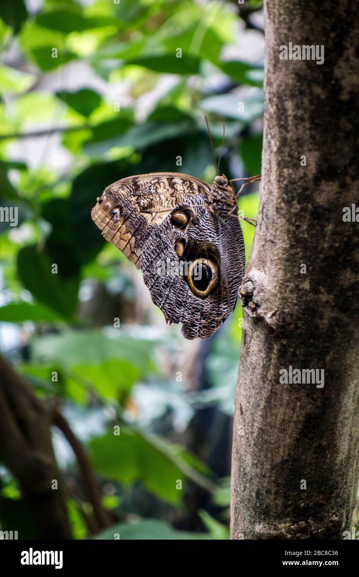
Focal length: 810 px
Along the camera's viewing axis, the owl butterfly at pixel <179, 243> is 38.4 centimeters out.
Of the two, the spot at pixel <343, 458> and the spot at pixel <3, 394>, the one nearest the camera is the spot at pixel <343, 458>.
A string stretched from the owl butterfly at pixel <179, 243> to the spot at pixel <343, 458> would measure 13.3 centimeters.
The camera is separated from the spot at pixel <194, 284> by 37.7 centimeters.
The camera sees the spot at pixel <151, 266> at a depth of 38.3 centimeters.
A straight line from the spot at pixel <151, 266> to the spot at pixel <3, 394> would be 23.0 centimeters long.
